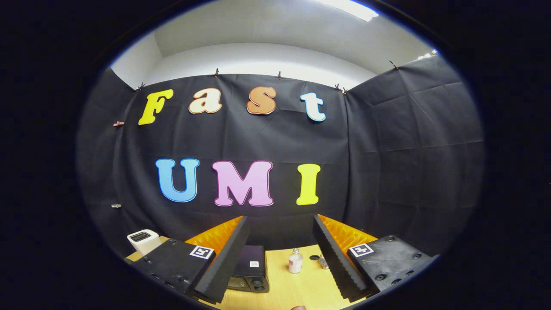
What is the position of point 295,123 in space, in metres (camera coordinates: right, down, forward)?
(0.110, -0.293, 0.928)

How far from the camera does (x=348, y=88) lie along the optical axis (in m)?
1.16

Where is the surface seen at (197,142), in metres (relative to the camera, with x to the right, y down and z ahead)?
(-0.515, -0.129, 0.768)

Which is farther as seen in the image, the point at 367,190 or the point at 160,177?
the point at 367,190

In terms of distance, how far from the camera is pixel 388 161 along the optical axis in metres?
0.72

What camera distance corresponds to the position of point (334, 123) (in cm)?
100.3

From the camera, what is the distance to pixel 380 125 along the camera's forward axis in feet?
2.57

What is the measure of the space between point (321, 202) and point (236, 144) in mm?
699

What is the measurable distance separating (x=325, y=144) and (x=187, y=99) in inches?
42.75

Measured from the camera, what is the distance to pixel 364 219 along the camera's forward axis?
797 mm

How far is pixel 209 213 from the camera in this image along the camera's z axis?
2.403 feet

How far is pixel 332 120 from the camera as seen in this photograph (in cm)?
100.3

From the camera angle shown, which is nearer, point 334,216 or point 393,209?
point 393,209

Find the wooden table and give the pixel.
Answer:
(296, 288)

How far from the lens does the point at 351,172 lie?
950mm

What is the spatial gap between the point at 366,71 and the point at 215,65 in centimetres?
199.7

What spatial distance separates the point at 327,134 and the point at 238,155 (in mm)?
643
